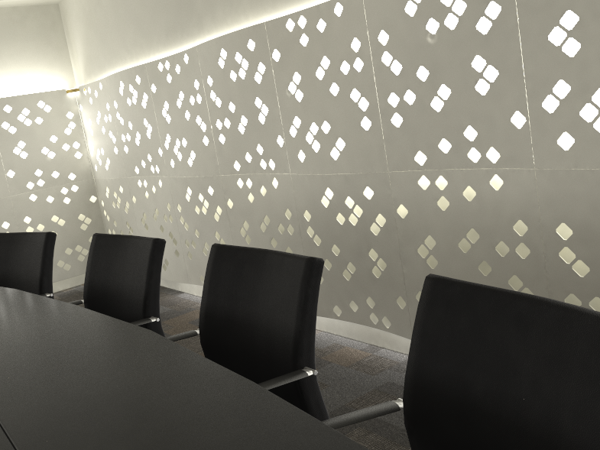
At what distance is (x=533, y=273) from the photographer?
2097mm

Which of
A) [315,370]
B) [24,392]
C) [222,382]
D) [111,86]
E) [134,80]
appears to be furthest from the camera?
[111,86]

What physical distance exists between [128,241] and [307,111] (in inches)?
39.6

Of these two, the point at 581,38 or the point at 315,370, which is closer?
the point at 315,370

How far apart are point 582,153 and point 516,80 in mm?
286

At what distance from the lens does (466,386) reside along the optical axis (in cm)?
104

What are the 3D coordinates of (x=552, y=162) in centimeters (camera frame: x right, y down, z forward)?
(71, -18, 194)

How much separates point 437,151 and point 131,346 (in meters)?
1.34

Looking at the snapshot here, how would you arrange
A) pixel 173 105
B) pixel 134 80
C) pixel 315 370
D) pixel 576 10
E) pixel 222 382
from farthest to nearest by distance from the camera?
1. pixel 134 80
2. pixel 173 105
3. pixel 576 10
4. pixel 315 370
5. pixel 222 382

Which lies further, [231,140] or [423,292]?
[231,140]

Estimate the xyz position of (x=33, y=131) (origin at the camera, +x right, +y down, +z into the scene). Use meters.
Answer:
(-1.82, -0.64, 4.55)

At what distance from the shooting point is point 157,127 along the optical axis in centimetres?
384

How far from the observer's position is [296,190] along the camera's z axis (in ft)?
9.63

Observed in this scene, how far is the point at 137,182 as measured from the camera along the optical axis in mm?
4281

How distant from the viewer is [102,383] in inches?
45.8

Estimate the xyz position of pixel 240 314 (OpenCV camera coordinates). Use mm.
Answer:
(-140, 210, 1590)

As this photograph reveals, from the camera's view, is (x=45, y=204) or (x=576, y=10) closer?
(x=576, y=10)

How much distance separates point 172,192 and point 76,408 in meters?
2.88

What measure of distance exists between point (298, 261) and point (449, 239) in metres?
1.04

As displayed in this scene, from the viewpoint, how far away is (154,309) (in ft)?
6.29

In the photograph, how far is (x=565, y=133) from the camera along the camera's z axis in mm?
1975

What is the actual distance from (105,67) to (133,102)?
561 mm

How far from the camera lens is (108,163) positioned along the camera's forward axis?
4.73 metres
